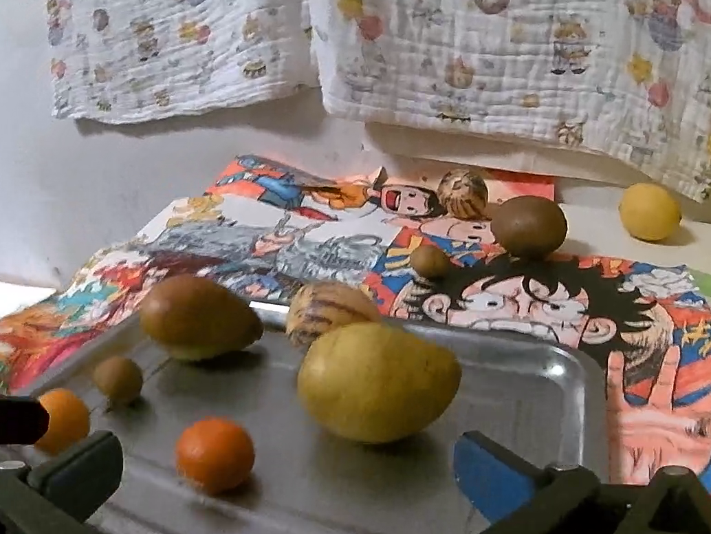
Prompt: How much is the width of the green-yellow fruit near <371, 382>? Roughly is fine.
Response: 7 cm or so.

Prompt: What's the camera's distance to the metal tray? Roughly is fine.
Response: Its depth is about 21 cm.

